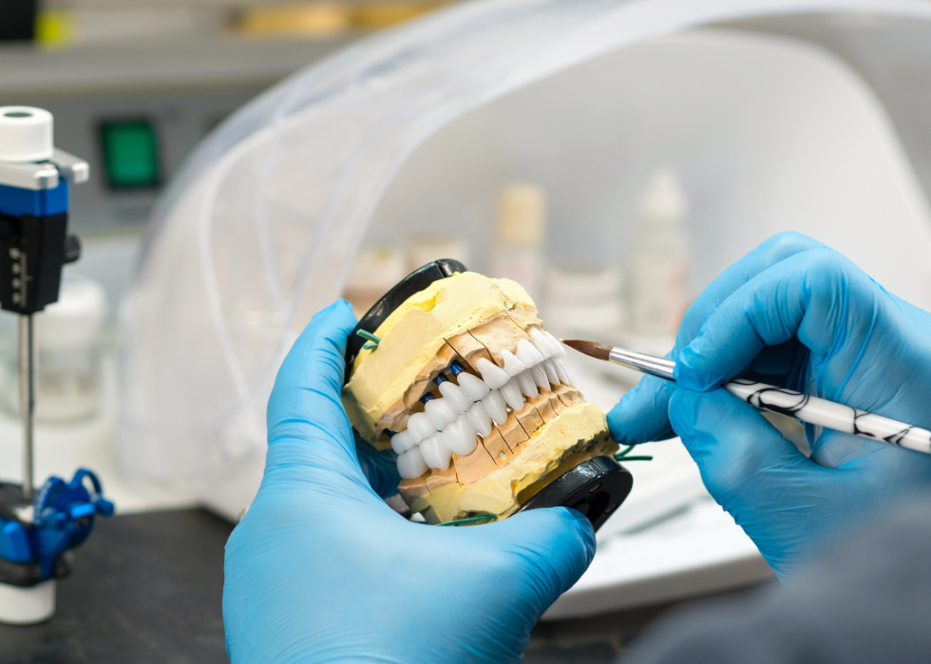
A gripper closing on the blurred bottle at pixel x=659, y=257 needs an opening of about 3 centimeters.
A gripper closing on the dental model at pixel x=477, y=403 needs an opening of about 6 centimeters.
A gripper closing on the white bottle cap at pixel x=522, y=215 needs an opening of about 2 centimeters.
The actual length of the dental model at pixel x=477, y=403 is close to 8 centimeters.
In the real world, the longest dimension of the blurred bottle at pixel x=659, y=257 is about 8 centimeters.
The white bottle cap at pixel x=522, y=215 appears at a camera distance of 59 centimeters.
